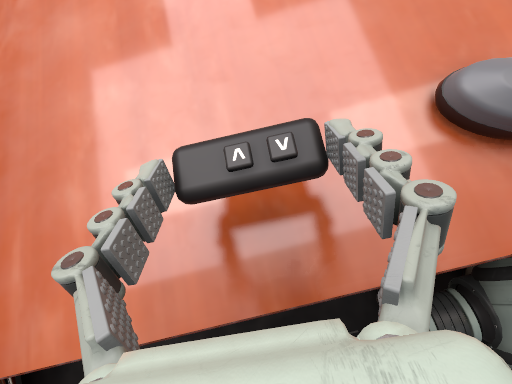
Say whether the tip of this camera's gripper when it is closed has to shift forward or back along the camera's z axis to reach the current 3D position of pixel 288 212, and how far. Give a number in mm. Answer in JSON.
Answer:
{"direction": "forward", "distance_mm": 68}

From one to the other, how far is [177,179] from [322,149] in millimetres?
88

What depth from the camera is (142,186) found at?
0.13 m

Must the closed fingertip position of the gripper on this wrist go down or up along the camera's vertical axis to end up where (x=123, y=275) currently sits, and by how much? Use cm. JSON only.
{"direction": "down", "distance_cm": 4.8}

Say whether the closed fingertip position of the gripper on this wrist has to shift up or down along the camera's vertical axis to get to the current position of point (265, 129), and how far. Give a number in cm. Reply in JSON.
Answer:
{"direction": "up", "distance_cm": 2.3}

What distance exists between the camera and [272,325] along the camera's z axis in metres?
0.89

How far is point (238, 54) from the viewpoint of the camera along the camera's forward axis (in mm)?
266

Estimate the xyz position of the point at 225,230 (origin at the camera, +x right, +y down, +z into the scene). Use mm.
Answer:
(-25, 32, 220)

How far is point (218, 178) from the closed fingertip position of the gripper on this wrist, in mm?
19

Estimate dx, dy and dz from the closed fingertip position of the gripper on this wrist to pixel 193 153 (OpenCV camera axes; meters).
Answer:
(-0.032, -0.008, 0.012)

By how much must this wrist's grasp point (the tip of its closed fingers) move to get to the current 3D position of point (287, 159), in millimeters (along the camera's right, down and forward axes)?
(24, -3, 2)

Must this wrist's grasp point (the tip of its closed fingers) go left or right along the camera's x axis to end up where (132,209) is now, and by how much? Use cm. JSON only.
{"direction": "left", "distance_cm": 4.9}

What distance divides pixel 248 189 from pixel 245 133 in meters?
0.03

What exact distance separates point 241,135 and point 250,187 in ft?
0.11

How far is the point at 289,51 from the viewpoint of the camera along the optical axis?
10.17 inches

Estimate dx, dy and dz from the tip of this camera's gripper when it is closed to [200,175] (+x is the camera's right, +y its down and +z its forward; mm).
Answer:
(-27, 5, 7)

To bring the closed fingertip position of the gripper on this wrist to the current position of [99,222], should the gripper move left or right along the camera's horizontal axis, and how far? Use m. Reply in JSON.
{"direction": "left", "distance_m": 0.059}

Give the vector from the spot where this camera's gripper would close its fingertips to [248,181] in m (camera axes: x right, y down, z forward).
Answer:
(0.001, 0.009, 0.004)

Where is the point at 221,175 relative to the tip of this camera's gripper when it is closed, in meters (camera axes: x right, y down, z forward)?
(-0.015, 0.005, 0.006)

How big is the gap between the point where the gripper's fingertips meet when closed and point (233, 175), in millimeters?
10
